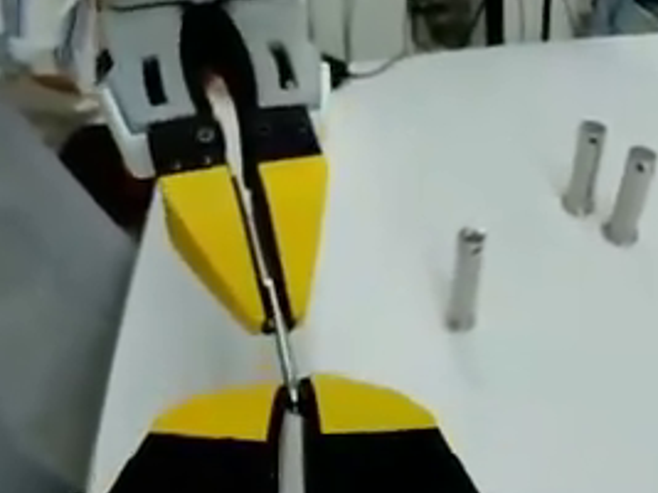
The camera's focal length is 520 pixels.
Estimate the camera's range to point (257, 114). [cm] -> About 15.6 centimeters
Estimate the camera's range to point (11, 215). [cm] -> About 26.7 centimeters
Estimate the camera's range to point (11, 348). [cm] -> About 24.2 centimeters
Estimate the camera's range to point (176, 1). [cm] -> About 17.2 centimeters
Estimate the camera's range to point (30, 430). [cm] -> About 23.3 centimeters
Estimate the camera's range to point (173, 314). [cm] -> About 30.8 centimeters
